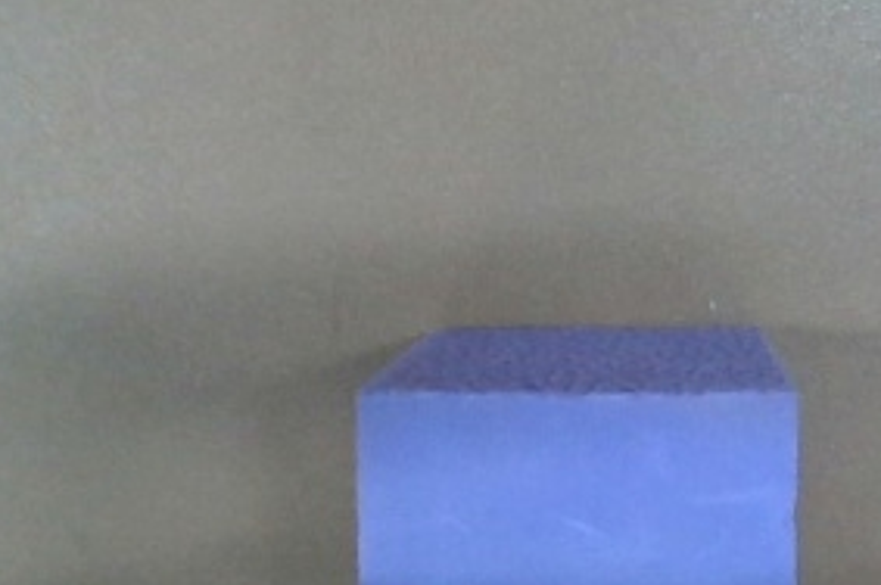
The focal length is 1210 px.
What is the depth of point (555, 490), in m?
0.157
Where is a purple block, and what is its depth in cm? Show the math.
Location: (580, 564)
Edge pixels: (359, 570), (795, 570)
Size in the image = 795 − 359 = 436 px
Real size ≈ 5.7 cm
Depth = focal length × real size / size in the image = 1210 × 5.7 / 436 = 15.8 cm
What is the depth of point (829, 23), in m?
0.211
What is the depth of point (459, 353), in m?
0.187
